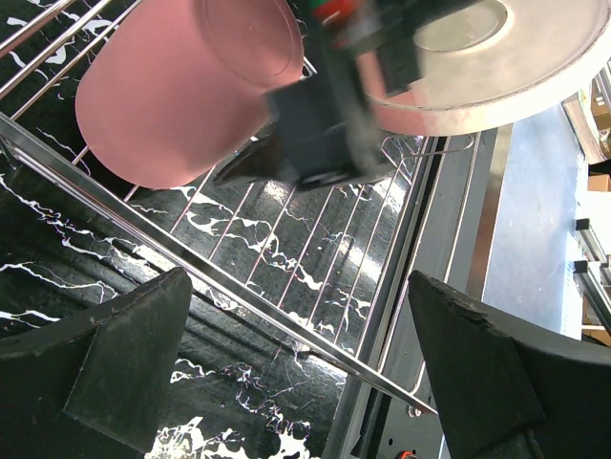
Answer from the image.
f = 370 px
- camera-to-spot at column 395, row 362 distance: 37.1 cm
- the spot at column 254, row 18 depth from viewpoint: 13.4 cm
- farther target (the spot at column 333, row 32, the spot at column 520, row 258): the spot at column 520, row 258
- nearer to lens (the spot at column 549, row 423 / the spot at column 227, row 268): the spot at column 549, row 423
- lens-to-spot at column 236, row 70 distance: 12.9 cm
